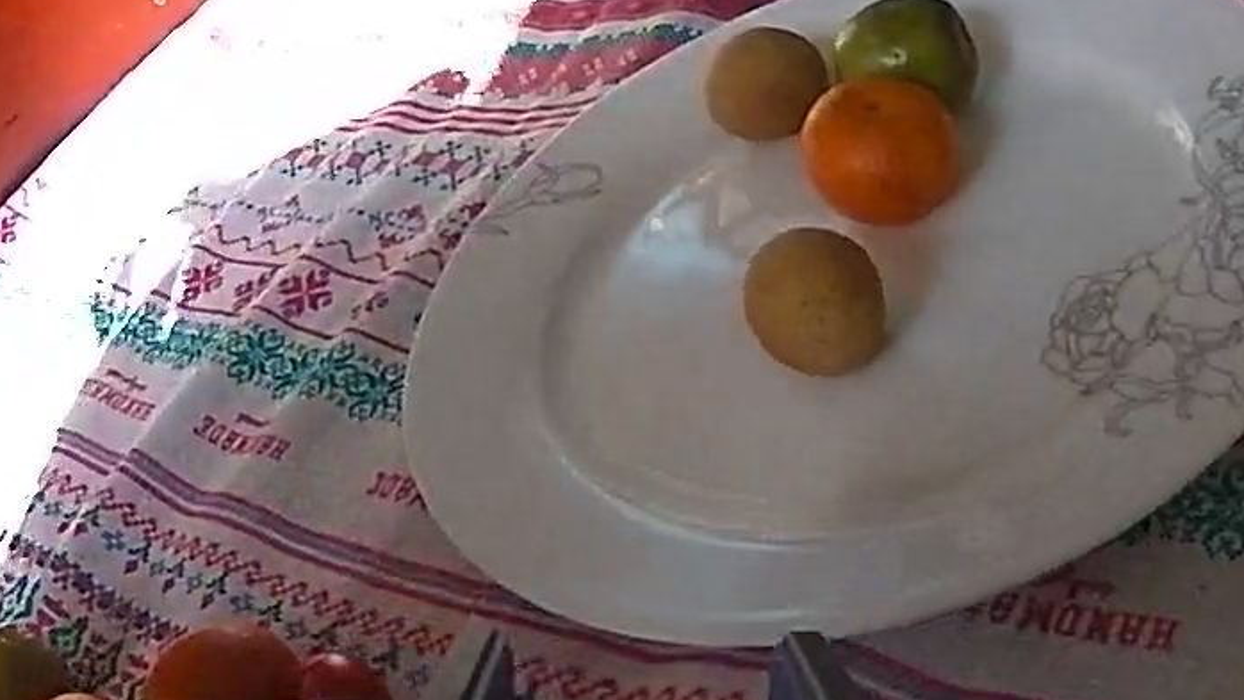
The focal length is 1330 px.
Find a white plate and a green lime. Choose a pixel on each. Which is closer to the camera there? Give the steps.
White plate: pixel (1125, 282), depth ≈ 23.6 cm
Green lime: pixel (916, 40), depth ≈ 28.2 cm
Compare the depths: 23.6 < 28.2
Answer: white plate
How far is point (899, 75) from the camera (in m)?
0.28
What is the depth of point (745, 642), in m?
0.20
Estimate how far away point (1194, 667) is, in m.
0.18
